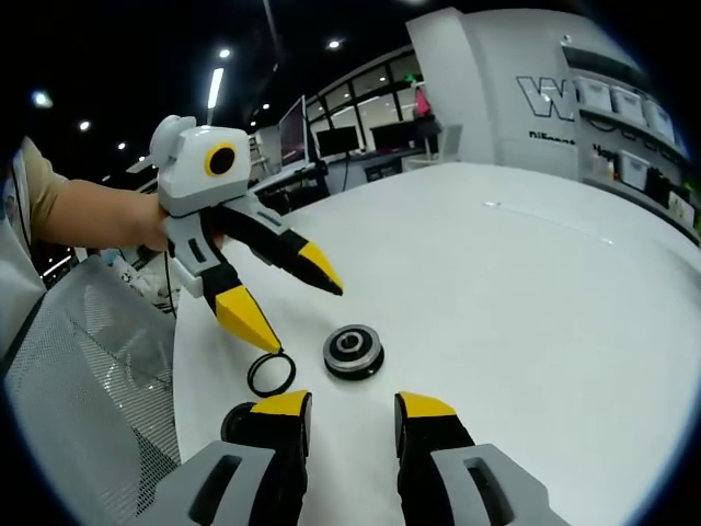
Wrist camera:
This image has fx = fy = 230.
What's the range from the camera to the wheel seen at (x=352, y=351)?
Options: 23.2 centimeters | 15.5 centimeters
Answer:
15.5 centimeters
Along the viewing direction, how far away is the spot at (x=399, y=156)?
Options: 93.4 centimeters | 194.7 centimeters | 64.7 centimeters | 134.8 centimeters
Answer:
194.7 centimeters
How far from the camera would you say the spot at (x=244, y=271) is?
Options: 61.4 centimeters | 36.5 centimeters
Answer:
36.5 centimeters
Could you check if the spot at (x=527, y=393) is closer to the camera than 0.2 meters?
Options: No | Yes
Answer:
Yes
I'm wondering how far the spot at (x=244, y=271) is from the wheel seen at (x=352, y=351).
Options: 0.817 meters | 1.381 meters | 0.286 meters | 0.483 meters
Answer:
0.286 meters
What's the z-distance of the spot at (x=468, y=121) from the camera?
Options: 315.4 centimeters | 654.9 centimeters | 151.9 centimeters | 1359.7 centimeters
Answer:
151.9 centimeters
